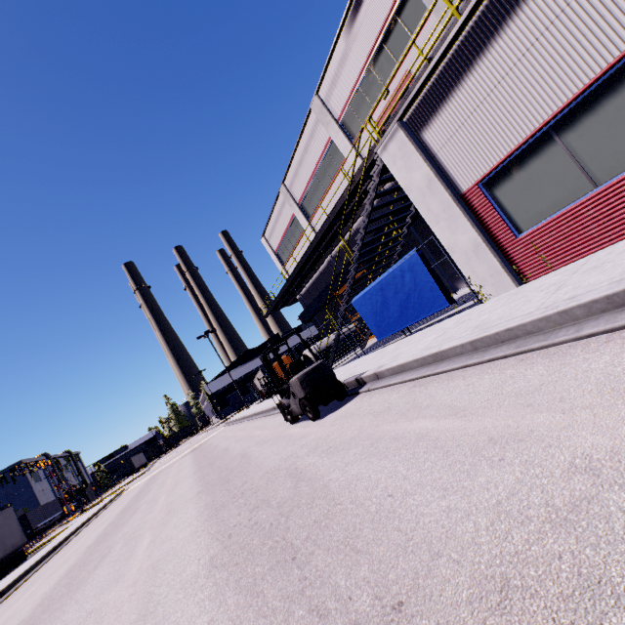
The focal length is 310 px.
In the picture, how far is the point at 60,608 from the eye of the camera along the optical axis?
545cm

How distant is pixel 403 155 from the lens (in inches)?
314

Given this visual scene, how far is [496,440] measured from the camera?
253 centimetres

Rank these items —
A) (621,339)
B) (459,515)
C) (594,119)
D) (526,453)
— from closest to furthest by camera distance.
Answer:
(459,515) < (526,453) < (621,339) < (594,119)

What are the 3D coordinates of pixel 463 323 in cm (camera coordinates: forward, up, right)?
(657, -24, 317)

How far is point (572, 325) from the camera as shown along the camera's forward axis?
3.61m

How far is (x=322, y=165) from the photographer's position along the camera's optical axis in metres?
22.4

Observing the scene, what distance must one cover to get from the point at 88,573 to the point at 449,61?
1327 centimetres

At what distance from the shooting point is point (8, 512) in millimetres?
20156

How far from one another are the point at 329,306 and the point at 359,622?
27.9 m

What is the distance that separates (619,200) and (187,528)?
30.8 ft

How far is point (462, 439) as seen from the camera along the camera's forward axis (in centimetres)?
285

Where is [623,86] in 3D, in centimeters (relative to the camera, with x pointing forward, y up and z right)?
(492, 356, 489)

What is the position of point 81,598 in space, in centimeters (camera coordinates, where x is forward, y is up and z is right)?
(529, -483, -391)

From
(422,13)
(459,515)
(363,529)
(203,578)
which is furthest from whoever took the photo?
(422,13)

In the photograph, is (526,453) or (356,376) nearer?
(526,453)

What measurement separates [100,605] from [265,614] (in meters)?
3.95

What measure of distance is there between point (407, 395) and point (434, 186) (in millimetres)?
5329

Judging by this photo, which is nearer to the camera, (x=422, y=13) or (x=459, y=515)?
(x=459, y=515)

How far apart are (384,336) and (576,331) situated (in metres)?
8.30

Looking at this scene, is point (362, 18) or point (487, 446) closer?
point (487, 446)

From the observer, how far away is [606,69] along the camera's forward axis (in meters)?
4.90

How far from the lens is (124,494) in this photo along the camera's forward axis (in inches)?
1038
